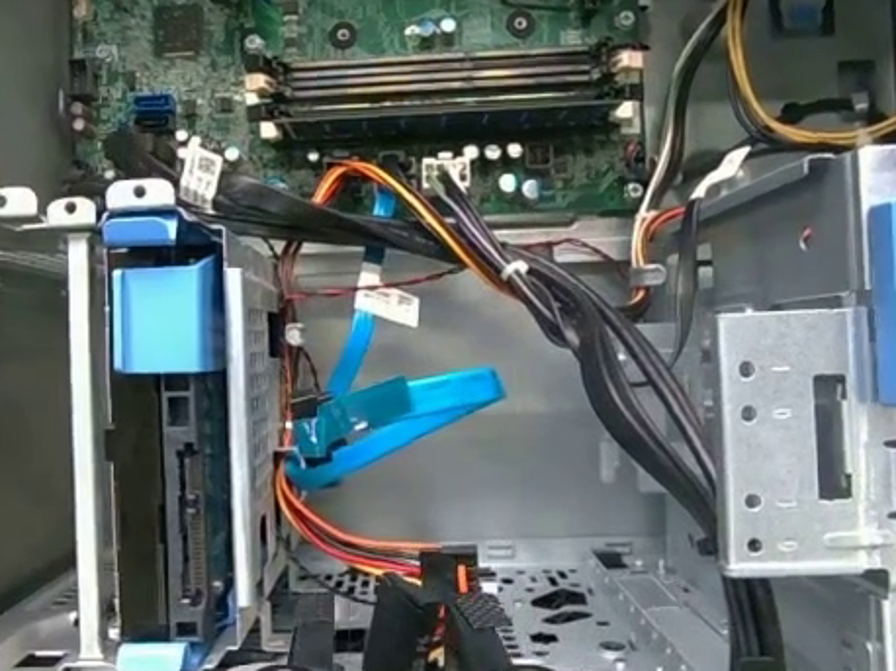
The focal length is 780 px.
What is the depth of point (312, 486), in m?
0.244
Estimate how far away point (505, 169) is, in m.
0.322
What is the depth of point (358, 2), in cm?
33.0
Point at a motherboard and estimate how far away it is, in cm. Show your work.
Pixel: (298, 8)
Opposite edges: (75, 36), (638, 36)
Size in the image = 638 - 75 = 563 px
True size: about 24.1 cm
Distance = focal length * true size / size in the image = 780 * 24.1 / 563 = 33.4 cm
